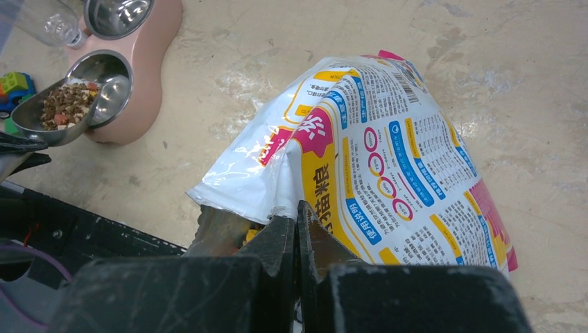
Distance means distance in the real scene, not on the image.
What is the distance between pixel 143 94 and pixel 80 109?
0.089 meters

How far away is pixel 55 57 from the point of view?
1.876ft

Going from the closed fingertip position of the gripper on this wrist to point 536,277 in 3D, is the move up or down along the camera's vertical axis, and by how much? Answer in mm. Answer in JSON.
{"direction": "down", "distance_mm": 101}

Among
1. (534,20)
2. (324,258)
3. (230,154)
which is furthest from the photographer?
(534,20)

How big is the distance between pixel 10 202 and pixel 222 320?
0.630 metres

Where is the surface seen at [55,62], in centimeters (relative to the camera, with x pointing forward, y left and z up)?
(56.9, 46.7, 20.7)

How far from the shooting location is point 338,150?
7.22 inches

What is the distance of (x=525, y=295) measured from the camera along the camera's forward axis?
0.354 metres

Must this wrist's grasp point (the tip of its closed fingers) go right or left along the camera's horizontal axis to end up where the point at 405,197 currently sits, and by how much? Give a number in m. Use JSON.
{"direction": "right", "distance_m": 0.080}

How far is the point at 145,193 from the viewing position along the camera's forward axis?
0.481m

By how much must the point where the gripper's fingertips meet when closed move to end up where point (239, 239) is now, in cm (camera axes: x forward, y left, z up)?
(4.0, 3.6, -1.7)

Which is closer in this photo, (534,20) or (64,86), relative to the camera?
(534,20)

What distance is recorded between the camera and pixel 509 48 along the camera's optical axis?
1.337 ft

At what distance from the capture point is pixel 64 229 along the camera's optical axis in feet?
1.603

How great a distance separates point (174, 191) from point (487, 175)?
1.468ft

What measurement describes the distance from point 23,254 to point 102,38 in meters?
0.383

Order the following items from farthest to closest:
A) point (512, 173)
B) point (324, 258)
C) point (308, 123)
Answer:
point (512, 173)
point (308, 123)
point (324, 258)

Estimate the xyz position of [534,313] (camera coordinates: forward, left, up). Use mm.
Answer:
(349, -276, -167)

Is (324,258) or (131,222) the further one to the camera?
(131,222)

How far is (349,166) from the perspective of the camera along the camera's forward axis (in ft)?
0.632

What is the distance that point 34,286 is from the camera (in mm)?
484

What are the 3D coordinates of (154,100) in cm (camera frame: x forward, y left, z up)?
(49.3, 24.0, 11.6)

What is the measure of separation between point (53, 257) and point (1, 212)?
0.324 ft

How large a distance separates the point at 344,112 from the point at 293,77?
291 millimetres

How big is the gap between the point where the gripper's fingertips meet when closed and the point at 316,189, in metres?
0.023

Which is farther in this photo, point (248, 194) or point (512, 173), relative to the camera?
point (512, 173)

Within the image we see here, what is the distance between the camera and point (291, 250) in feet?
0.288
